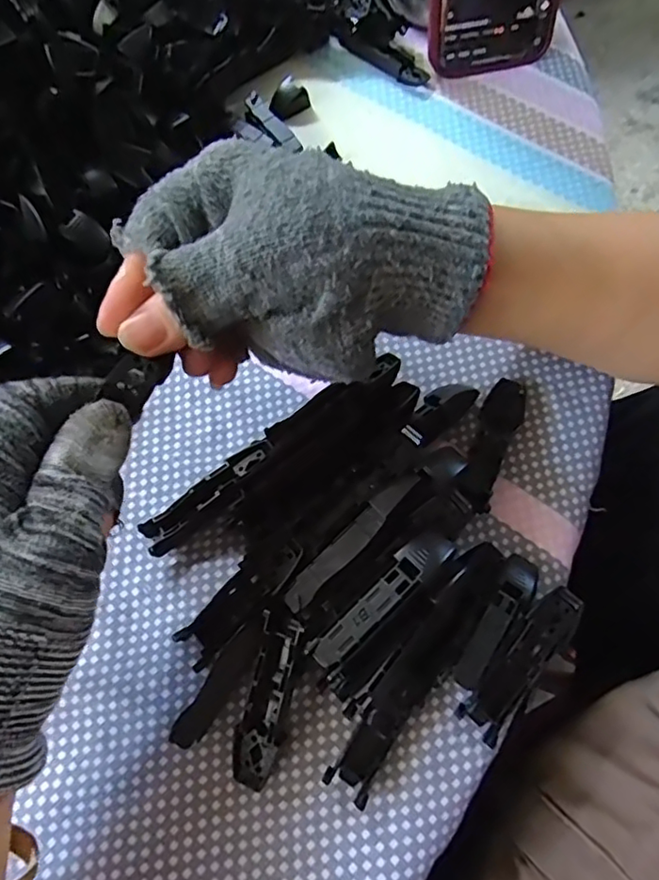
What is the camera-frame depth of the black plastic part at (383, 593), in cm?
22.3
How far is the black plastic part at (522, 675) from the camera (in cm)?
24.4
